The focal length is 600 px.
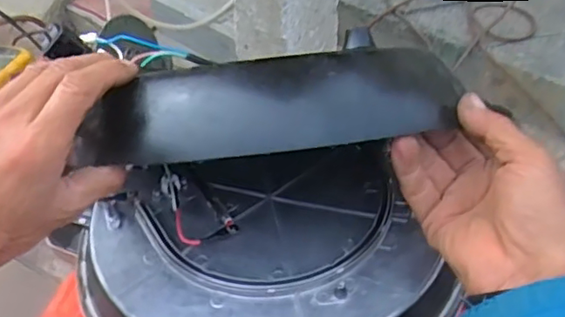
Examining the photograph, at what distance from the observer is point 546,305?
30.1cm

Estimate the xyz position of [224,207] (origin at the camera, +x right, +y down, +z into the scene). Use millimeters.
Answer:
(-45, 39, 469)

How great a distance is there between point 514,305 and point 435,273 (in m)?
0.103

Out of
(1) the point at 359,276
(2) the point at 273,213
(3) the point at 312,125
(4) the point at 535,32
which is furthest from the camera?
(4) the point at 535,32

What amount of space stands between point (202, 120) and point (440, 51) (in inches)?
43.24

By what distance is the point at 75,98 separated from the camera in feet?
1.107

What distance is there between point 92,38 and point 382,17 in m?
1.040

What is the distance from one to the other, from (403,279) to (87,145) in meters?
0.233

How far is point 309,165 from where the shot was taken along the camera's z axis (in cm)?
50.7

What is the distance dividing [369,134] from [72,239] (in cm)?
28.7

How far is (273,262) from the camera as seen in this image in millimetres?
425

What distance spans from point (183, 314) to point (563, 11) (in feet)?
4.447

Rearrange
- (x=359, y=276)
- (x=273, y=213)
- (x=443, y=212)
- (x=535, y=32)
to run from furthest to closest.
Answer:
(x=535, y=32)
(x=273, y=213)
(x=359, y=276)
(x=443, y=212)

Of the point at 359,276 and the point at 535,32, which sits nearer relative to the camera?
the point at 359,276

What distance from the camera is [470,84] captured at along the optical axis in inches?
52.05

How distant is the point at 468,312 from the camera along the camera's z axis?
0.328 m

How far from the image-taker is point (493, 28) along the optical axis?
1.345 m

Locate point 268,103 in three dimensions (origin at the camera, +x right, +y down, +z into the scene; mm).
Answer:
(-8, -31, 339)

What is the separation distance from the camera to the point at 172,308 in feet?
1.315

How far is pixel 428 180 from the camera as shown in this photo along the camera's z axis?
37.6 cm

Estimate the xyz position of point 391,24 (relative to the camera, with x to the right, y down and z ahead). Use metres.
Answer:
(0.258, -0.318, 1.420)

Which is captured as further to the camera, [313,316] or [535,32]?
[535,32]

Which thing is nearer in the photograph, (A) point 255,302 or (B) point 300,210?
(A) point 255,302
